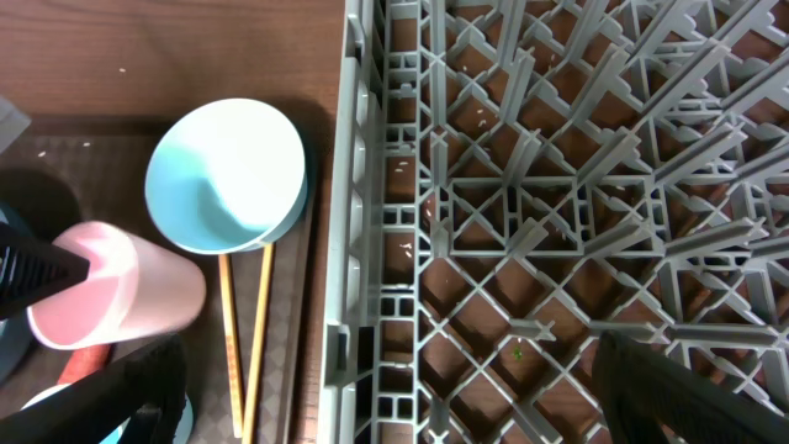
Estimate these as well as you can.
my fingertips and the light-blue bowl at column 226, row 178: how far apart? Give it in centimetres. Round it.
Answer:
28 centimetres.
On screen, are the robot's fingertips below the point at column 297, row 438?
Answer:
No.
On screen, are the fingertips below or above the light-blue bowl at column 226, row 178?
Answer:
Below.
